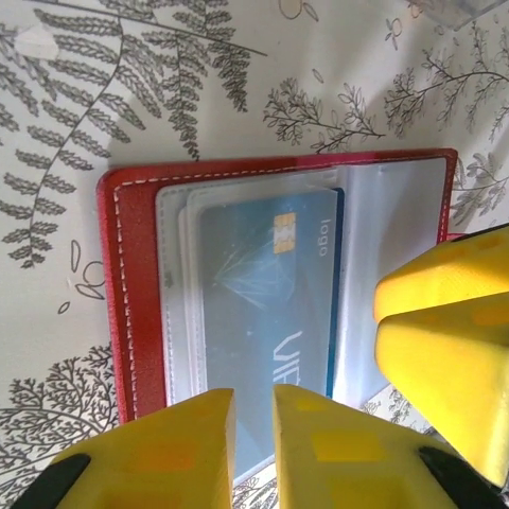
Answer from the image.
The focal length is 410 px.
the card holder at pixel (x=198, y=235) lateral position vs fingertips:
Left by 14 millimeters.
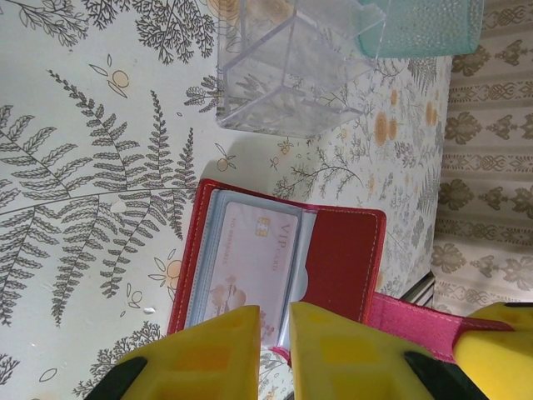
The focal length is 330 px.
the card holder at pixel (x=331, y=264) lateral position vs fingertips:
Right by 34 millimeters.
